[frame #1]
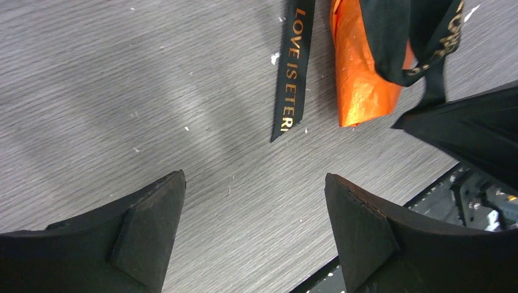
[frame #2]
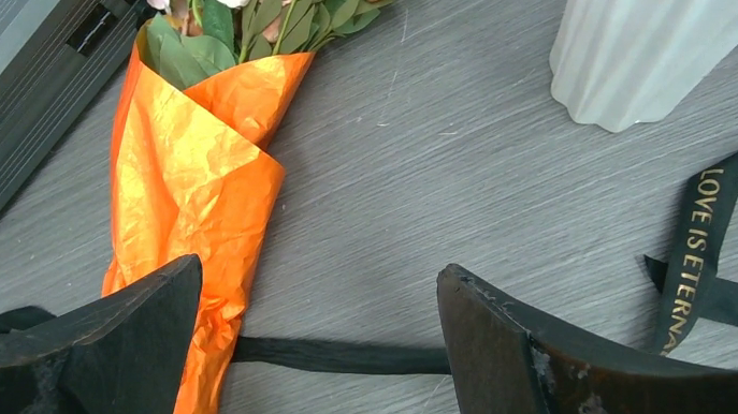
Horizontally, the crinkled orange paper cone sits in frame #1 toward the right.
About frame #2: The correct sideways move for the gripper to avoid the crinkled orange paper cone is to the right.
